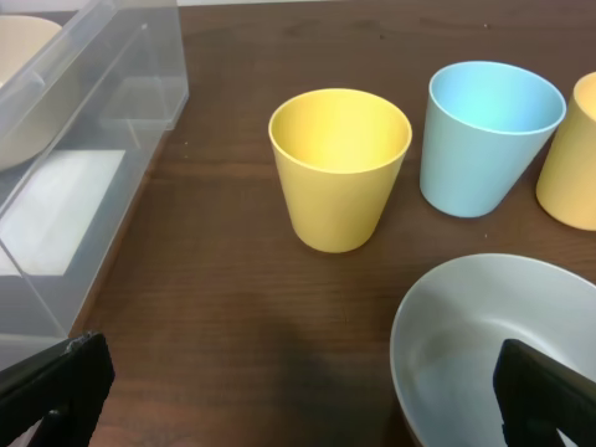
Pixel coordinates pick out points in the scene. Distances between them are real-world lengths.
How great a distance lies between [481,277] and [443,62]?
11.49 inches

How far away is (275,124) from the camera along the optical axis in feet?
0.70

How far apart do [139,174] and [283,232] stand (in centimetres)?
12.0

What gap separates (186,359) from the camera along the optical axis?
216mm

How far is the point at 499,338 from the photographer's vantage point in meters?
0.22

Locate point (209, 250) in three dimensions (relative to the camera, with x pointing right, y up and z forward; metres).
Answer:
(-0.058, -0.017, 0.264)

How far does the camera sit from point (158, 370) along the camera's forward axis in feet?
0.70

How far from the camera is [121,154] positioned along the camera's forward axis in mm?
259

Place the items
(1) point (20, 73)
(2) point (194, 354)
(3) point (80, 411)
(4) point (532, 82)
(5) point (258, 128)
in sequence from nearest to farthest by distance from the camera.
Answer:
(3) point (80, 411) → (1) point (20, 73) → (2) point (194, 354) → (4) point (532, 82) → (5) point (258, 128)

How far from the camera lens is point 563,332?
208 mm

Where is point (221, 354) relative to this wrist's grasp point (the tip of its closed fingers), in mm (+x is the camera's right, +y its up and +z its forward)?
(-41, -36, 123)

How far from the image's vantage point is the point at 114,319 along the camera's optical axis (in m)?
0.23

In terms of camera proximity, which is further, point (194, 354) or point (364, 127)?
point (364, 127)

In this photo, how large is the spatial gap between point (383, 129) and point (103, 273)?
7.62 inches

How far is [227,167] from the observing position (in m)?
0.32

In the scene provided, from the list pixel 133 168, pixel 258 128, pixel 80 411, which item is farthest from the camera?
pixel 258 128

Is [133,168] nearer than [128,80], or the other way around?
[128,80]

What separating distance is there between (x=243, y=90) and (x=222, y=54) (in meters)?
0.08

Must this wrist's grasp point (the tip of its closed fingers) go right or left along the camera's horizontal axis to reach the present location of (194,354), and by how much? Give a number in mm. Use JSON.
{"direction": "left", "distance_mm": 56}

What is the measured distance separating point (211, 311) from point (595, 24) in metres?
0.55

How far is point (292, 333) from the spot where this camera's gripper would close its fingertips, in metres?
0.13

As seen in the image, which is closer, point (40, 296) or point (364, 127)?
point (40, 296)

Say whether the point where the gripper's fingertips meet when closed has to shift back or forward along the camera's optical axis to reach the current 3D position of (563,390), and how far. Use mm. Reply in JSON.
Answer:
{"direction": "back", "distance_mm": 24}

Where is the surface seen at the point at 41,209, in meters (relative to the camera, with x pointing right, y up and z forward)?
(-0.118, 0.007, 0.183)

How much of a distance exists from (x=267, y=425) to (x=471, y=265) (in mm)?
129

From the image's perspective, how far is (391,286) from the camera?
0.24m

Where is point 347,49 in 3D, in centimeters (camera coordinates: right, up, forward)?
(5.4, 19.2, 44.1)
